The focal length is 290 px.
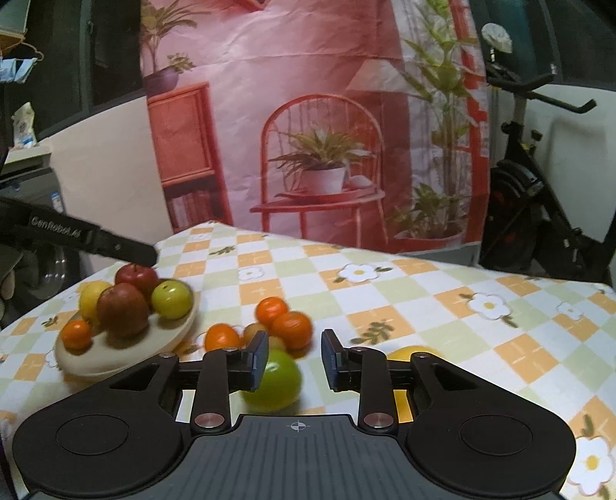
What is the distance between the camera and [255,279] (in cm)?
40.5

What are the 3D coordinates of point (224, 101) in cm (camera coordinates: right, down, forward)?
(-21.4, -51.2, 75.3)

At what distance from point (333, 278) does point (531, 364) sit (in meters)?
0.268

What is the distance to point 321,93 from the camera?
0.781 meters

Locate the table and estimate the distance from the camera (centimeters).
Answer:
(424,292), 32.4 centimeters

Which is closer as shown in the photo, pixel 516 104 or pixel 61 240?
pixel 61 240

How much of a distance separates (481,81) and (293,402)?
1.268 metres

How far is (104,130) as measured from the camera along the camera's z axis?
96.0cm

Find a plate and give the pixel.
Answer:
(116, 365)

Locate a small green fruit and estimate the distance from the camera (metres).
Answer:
(172, 299), 0.298 metres

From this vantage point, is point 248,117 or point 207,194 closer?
point 248,117

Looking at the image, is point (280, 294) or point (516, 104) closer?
point (280, 294)

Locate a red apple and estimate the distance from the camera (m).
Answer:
(135, 275), 0.322 m

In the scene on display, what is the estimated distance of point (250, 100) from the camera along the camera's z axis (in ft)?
2.508

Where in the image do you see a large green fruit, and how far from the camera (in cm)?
(277,379), 18.5 cm

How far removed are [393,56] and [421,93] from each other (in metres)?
0.168

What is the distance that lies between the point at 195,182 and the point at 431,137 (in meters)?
0.838

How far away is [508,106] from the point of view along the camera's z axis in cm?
83.3

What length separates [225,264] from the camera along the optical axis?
462mm

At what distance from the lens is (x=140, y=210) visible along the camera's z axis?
1145mm

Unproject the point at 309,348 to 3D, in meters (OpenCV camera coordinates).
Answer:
(0.014, 0.075, 0.266)

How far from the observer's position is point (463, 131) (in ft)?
2.871

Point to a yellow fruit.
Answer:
(410, 352)
